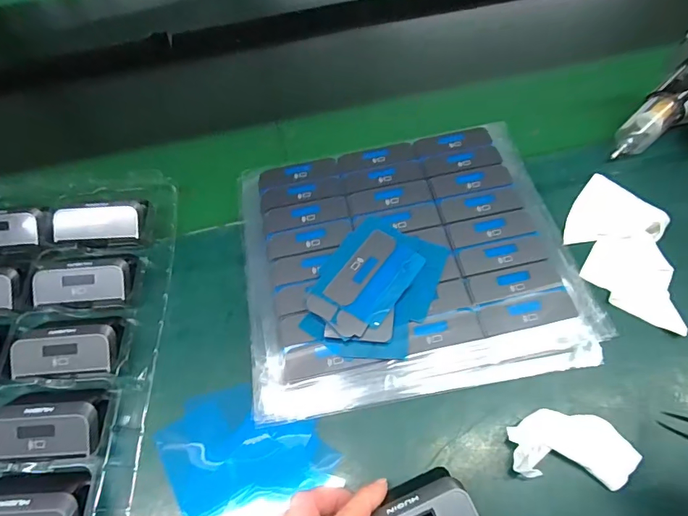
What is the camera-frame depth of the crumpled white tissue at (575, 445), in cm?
28.8
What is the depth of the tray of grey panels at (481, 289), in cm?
35.6
